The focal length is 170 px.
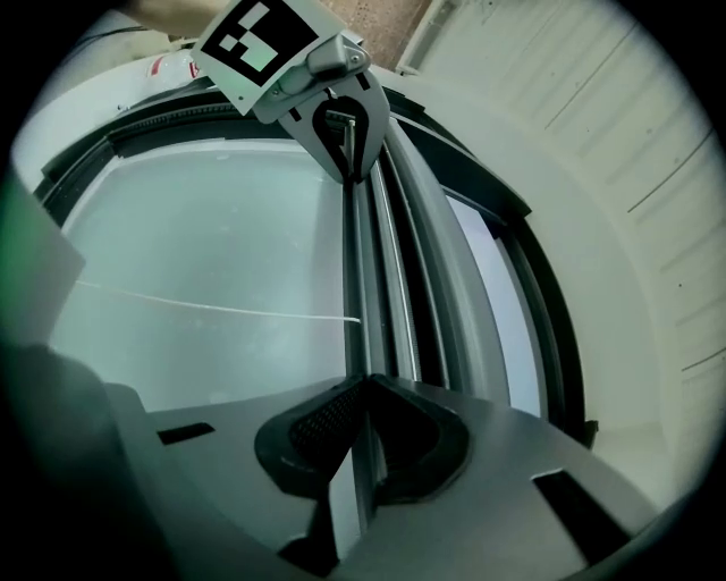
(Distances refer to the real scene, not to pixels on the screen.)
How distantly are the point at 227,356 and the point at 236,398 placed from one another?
42mm

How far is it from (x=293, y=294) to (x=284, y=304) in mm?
15

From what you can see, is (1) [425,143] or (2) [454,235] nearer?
(2) [454,235]

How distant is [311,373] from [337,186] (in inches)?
11.55

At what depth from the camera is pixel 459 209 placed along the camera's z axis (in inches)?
19.70

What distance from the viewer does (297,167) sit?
27.1 cm

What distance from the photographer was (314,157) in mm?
151

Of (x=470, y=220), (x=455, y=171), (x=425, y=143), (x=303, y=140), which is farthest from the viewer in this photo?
(x=470, y=220)

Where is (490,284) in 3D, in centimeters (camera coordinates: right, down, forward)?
(33.3, -1.4, 39.8)

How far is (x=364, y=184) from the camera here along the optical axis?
179 mm

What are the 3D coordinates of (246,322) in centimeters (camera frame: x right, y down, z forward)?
(-11.6, 3.2, 14.6)

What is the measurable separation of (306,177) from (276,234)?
0.14 metres

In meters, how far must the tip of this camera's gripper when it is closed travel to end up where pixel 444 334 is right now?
0.07

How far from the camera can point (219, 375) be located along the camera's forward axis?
0.13 m

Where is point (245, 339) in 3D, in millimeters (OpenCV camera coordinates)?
(-115, 48, 142)

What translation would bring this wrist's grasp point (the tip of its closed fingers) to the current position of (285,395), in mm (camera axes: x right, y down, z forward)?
(-68, 46, 30)

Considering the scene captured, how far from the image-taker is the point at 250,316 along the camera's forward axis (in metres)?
0.15

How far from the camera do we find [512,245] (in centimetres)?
59.2

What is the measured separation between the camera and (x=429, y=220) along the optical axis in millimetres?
140

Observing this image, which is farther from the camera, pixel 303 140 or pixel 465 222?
pixel 465 222

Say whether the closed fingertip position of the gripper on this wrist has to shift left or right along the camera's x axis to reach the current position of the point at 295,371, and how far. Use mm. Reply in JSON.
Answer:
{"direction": "left", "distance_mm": 59}

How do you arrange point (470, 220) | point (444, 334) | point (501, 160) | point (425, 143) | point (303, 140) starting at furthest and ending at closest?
point (501, 160), point (470, 220), point (425, 143), point (303, 140), point (444, 334)

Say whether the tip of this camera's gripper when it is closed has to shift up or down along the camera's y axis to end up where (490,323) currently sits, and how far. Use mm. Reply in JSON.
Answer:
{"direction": "up", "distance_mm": 27}

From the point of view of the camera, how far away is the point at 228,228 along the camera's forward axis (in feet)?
0.60

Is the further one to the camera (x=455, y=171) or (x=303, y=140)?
(x=455, y=171)

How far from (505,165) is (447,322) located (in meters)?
1.11

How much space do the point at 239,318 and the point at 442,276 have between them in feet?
0.61
